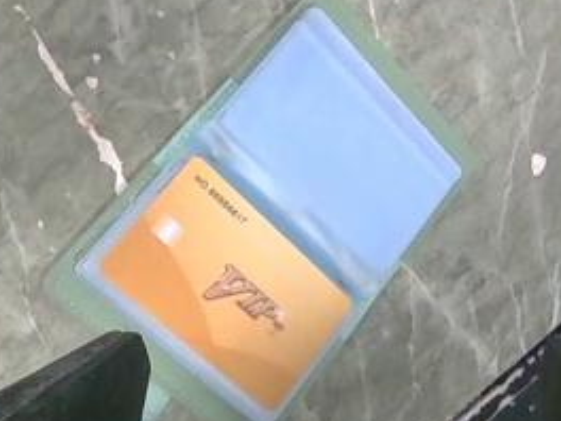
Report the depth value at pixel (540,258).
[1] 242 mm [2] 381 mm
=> [2]
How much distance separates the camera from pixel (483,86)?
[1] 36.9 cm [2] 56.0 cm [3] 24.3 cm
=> [1]
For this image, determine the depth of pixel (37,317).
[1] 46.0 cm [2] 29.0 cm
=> [2]
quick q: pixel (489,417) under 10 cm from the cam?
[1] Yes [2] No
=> [2]
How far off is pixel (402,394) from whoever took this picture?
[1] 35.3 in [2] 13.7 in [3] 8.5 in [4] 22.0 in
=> [2]
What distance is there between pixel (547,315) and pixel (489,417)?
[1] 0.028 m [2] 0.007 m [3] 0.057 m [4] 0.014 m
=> [3]
